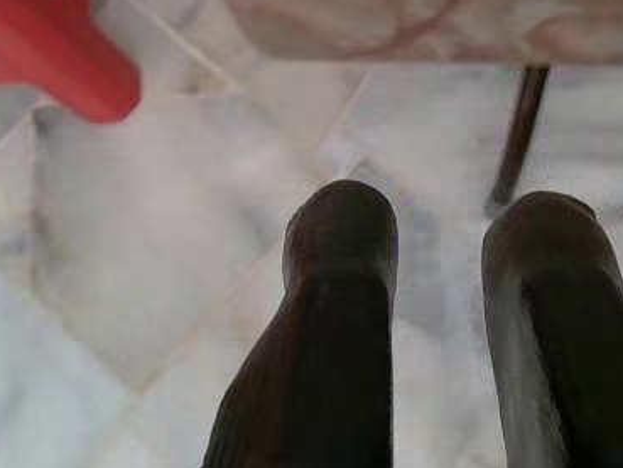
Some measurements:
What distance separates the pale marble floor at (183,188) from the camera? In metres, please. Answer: 0.743 metres
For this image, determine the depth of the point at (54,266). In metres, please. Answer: 0.755 metres
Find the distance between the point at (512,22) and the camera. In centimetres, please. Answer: 40.5 centimetres
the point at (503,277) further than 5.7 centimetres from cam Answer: yes
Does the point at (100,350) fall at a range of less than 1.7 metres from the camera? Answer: yes
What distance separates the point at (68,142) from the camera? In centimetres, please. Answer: 78.2 centimetres
